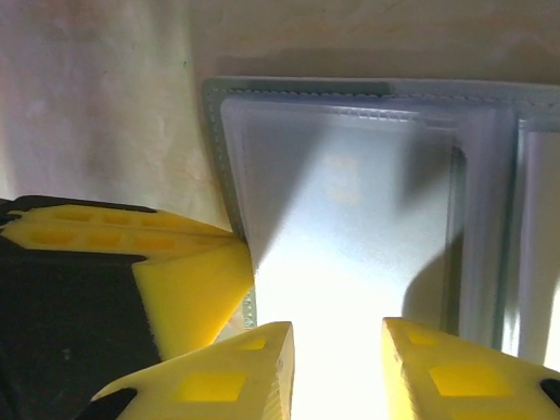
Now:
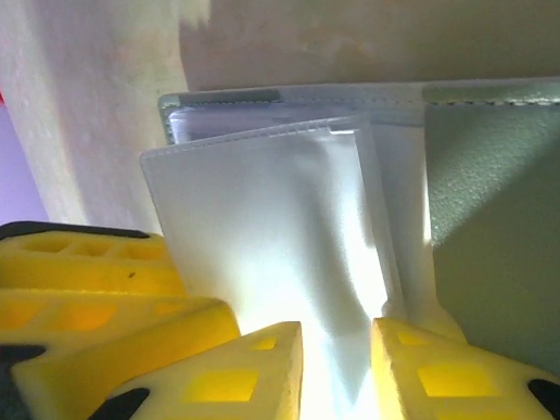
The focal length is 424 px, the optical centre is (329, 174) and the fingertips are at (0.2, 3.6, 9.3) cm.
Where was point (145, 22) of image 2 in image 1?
out of view
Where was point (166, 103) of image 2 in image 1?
[215, 88]
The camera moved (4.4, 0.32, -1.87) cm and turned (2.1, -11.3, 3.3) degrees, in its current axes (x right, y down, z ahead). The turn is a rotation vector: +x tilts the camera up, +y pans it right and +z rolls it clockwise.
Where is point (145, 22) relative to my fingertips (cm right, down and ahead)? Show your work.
Match in image 1: out of view, so can't triangulate
Estimated depth ≈ 14.7 cm
Right of the camera = (x - centre x) × depth / focal length = (145 - 329) × 14.7 / 424 = -6.4 cm
Down from the camera = (y - centre y) × depth / focal length = (22 - 174) × 14.7 / 424 = -5.3 cm
Offset = (right, down, depth) - fingertips = (-6.4, -5.3, 14.7) - (0.2, 3.6, 9.3) = (-6.6, -8.9, 5.4) cm
Is that point where the fingertips would close? no
